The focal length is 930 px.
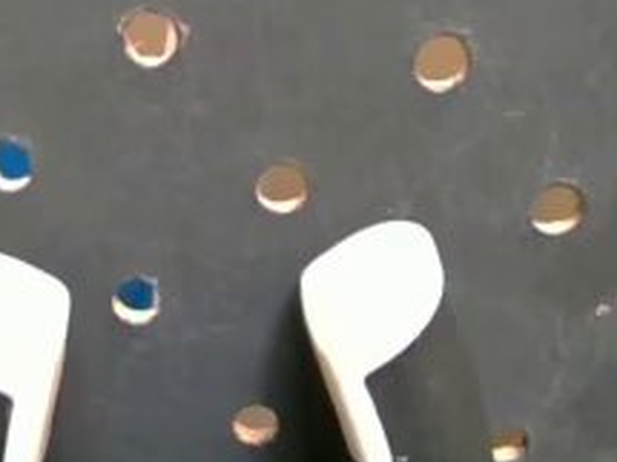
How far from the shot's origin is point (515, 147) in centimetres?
8.9

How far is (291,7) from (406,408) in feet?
0.12

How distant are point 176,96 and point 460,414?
38 mm

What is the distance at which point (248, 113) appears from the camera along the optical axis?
86 millimetres

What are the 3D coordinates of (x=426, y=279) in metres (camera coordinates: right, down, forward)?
(0.010, 0.004, 0.087)

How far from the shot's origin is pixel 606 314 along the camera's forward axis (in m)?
0.10

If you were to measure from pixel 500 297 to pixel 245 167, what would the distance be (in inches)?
1.13

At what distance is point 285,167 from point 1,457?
1.43 inches

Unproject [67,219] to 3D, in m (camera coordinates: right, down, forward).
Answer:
(-0.023, -0.001, 0.088)

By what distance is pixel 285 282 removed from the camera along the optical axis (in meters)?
0.09

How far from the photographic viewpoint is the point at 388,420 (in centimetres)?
8.2

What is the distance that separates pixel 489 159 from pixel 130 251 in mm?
35

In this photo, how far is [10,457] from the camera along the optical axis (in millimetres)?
77

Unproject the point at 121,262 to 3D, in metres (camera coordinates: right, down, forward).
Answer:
(-0.018, 0.003, 0.090)

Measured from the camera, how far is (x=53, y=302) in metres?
0.09

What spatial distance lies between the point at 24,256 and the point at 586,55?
0.06m

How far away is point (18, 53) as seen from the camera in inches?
3.20

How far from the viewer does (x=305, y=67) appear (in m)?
0.08
